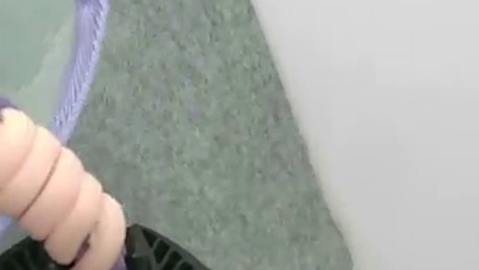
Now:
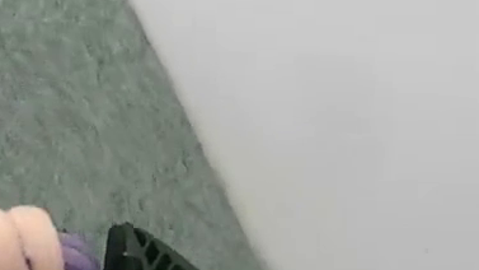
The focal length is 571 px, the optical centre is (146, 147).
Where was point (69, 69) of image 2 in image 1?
[189, 27]
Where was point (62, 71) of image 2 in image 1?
[184, 28]
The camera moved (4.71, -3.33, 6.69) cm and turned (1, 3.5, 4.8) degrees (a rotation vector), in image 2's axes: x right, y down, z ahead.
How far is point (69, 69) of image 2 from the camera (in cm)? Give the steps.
Match in image 1: (189, 27)
Lens distortion: small
Without the rotation = (189, 27) rotated by (-1, -3.5, -4.8) degrees = (144, 36)
Disparity in x = 144 − 69 = 75 px
Pixels from centre = 144 − 146 = -2 px
Depth = (focal length × move right − pixels from centre × move ahead) / disparity = (571 × 4.71 − (-2) × 6.69) / 75 = (2689.41 − (-13.38)) / 75 = 2702.79 / 75 = 36.0 cm
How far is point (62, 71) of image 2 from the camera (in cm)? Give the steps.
Match in image 1: (184, 28)
Lens distortion: small
Without the rotation = (184, 28) rotated by (-1, -3.5, -4.8) degrees = (139, 37)
Disparity in x = 139 − 62 = 77 px
Pixels from centre = 139 − 146 = -7 px
Depth = (focal length × move right − pixels from centre × move ahead) / disparity = (571 × 4.71 − (-7) × 6.69) / 77 = (2689.41 − (-46.83)) / 77 = 2736.24 / 77 = 35.5 cm
